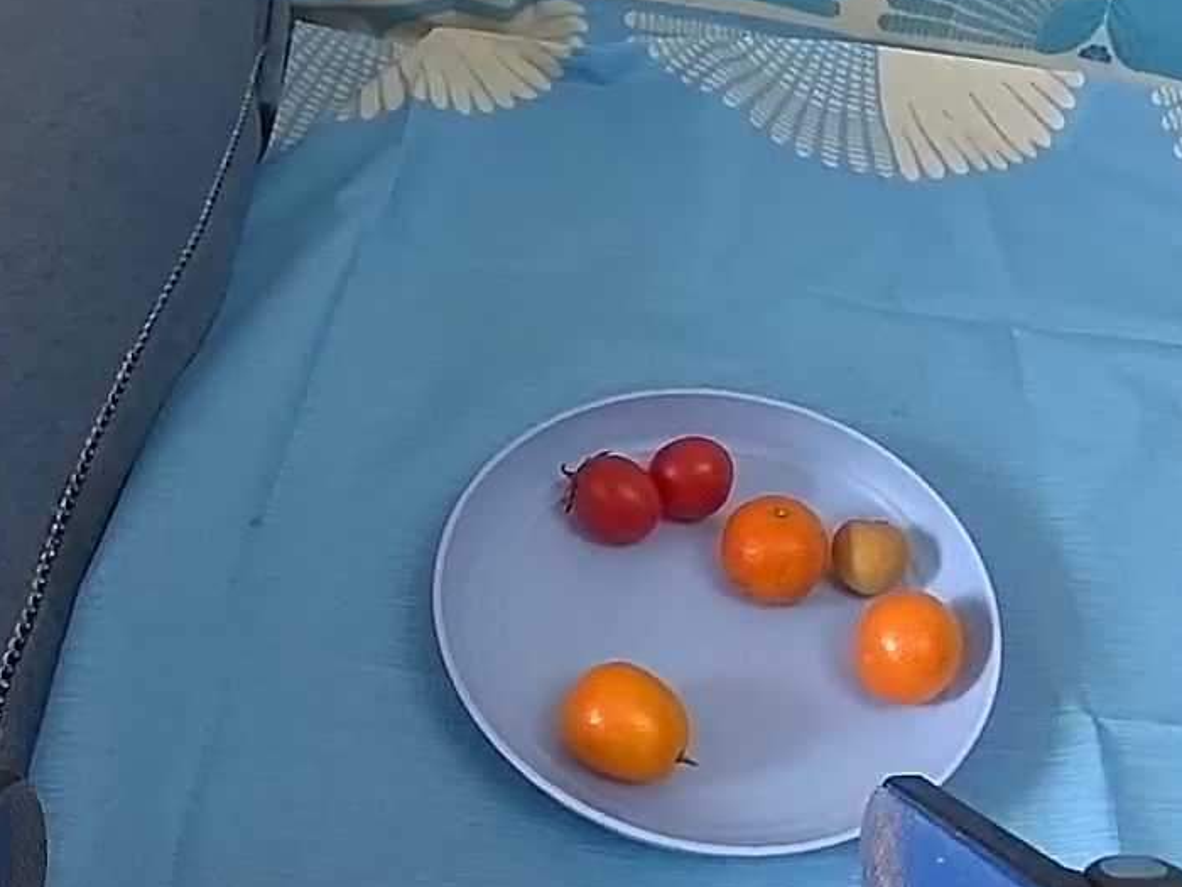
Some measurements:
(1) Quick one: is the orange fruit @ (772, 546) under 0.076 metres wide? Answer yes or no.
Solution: Yes.
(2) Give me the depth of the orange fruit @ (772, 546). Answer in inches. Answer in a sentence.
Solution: Seen from the camera, the orange fruit @ (772, 546) lies at a depth of 16.8 inches.
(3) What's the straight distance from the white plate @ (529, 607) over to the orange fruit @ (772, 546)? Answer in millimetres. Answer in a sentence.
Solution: The direct distance between the white plate @ (529, 607) and the orange fruit @ (772, 546) works out to 87 millimetres.
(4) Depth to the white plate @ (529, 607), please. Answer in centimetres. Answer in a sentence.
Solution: The white plate @ (529, 607) is at a depth of 43.6 centimetres.
